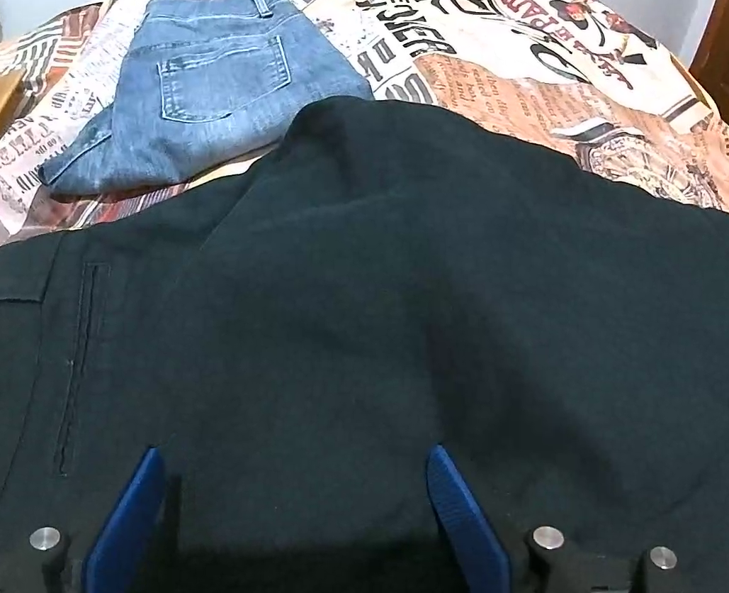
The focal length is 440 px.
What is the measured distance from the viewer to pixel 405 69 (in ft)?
0.98

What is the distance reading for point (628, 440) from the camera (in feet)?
0.36

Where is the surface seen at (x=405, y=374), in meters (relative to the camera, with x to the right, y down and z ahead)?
(0.013, 0.023, 0.130)

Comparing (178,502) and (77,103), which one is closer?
(178,502)

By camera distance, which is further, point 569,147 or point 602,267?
point 569,147

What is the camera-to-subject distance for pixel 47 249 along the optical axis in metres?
0.18

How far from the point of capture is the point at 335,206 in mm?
168

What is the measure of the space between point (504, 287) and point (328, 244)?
63 millimetres

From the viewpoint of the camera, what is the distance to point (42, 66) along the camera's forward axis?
55.9 cm

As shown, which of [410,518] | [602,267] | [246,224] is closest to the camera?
[410,518]

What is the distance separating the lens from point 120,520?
0.232 feet

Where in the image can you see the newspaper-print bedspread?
(543, 80)

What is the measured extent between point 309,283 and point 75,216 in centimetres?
22.2

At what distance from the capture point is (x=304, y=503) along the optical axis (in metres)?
0.11

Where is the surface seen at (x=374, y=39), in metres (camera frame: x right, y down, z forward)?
(0.017, -0.228, 0.339)

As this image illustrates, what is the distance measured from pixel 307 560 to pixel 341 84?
28.2 centimetres

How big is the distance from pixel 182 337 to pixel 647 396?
163 mm

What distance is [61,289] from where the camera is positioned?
0.17 meters
